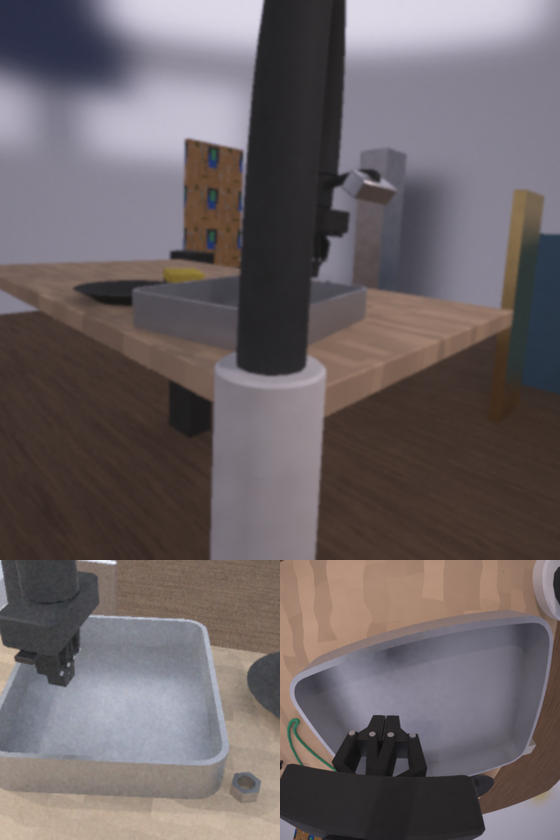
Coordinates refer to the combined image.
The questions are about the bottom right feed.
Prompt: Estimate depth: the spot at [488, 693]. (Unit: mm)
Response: 204mm from the camera.

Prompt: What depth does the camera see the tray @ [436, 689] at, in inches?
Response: 7.6in or so.

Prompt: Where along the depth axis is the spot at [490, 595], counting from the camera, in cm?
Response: 13.9cm from the camera.

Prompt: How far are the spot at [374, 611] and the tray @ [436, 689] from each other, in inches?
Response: roughly 4.3in

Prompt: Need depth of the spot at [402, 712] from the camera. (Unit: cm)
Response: The spot at [402, 712] sits about 20.8cm away.

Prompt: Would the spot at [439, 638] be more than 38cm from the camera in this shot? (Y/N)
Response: N.

